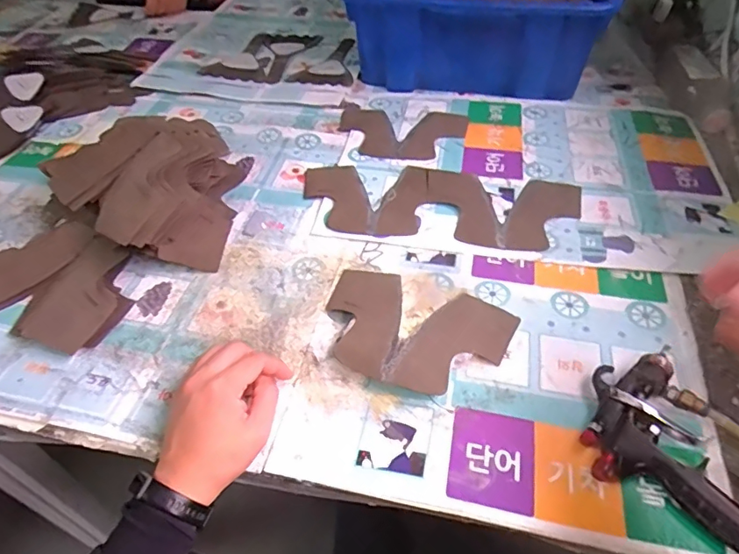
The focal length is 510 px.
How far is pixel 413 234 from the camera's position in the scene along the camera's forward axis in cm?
63.4

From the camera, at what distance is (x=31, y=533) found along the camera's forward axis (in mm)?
1530

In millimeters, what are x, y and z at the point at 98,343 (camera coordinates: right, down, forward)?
(-286, 70, 540)

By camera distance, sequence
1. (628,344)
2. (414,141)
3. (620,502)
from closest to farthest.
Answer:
(620,502)
(628,344)
(414,141)

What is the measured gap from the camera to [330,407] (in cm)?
47.5

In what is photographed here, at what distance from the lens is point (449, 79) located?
0.888 meters

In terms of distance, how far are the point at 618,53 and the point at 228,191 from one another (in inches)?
32.15

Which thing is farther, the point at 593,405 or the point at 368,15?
the point at 368,15

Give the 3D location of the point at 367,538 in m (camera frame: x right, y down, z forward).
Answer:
(-0.003, 0.465, 0.907)

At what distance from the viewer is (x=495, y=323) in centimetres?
53.1

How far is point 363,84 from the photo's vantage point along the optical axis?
93.1 cm

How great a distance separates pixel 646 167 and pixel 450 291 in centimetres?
37.3

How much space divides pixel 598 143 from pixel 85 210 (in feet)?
2.367

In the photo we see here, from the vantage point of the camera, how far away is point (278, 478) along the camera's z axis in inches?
17.30

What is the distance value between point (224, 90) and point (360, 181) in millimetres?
396

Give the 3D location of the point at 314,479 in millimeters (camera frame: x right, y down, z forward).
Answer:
(-47, 171, 433)

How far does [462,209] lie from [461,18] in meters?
0.350

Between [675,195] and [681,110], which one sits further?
[681,110]

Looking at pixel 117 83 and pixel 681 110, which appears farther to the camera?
pixel 117 83

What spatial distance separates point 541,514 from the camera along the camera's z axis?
1.333ft

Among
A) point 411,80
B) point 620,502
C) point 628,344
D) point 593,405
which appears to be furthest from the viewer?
point 411,80

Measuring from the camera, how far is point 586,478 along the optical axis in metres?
0.425

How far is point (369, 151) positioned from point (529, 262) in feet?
1.000
